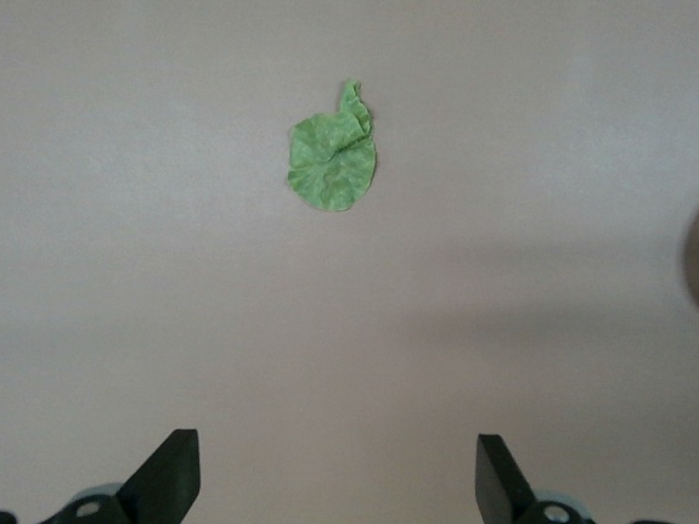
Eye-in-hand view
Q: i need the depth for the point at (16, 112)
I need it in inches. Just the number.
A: 22.8
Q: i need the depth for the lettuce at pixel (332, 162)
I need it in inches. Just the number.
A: 22.3
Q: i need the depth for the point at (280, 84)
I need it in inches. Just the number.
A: 22.2
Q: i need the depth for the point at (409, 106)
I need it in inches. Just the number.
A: 22.0
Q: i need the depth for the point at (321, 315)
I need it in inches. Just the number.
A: 23.4
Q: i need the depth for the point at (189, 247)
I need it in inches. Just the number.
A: 23.3
